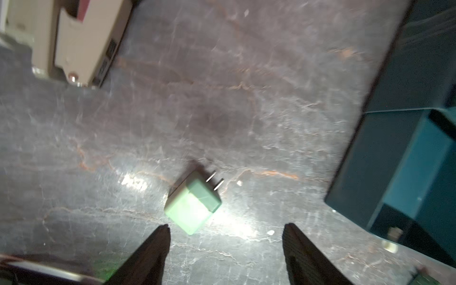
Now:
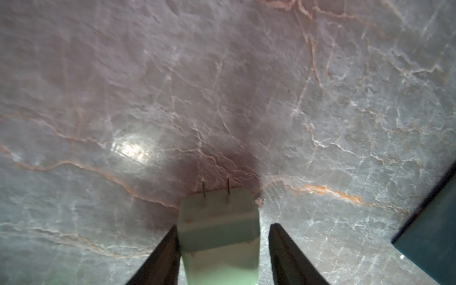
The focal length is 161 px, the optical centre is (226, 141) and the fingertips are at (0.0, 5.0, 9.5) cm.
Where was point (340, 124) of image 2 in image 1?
[275, 136]
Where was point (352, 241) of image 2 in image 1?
[299, 203]
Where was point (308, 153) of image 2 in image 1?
[261, 153]
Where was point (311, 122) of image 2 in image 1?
[259, 137]
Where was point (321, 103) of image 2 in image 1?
[262, 127]
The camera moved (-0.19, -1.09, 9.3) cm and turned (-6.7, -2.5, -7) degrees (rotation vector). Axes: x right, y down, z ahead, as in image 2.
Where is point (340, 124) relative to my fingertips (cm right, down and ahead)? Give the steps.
In image 1: (275, 136)
Lens distortion: small
Corrected for the turn = (275, 136) rotated by (6.7, 2.5, 7) degrees = (285, 123)
Disparity in x = 285 − 340 = -55 px
Pixels from centre = 285 − 226 = 59 px
Depth = (focal length × move right − pixels from centre × move ahead) / disparity = (161 × (-0.19) − 59 × 9.3) / (-55) = (-30.59 − 548.7) / (-55) = -579.29 / (-55) = 10.5 cm
Right of the camera = (x − centre x) × depth / focal length = (340 − 226) × 10.5 / 161 = 7.4 cm
Down from the camera = (y − centre y) × depth / focal length = (124 − 141) × 10.5 / 161 = -1.1 cm
From the fingertips = (right, down, depth) − fingertips = (7.4, -1.1, 10.5) − (0.0, 5.0, 9.5) = (7.4, -6.1, 1.0) cm
Between the fingers? no
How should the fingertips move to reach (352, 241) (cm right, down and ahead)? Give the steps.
In image 1: (299, 203)
Lens distortion: small
Corrected for the turn = (299, 203) rotated by (6.7, 2.5, 7) degrees = (298, 192)
Disparity in x = 298 − 352 = -54 px
Pixels from centre = 298 − 226 = 72 px
Depth = (focal length × move right − pixels from centre × move ahead) / disparity = (161 × (-0.19) − 72 × 9.3) / (-54) = (-30.59 − 669.6) / (-54) = -700.19 / (-54) = 13.0 cm
Right of the camera ≈ 10.3 cm
Down from the camera ≈ 7.6 cm
From the fingertips = (right, down, depth) − fingertips = (10.3, 7.6, 13.0) − (0.0, 5.0, 9.5) = (10.3, 2.6, 3.5) cm
Between the fingers? no
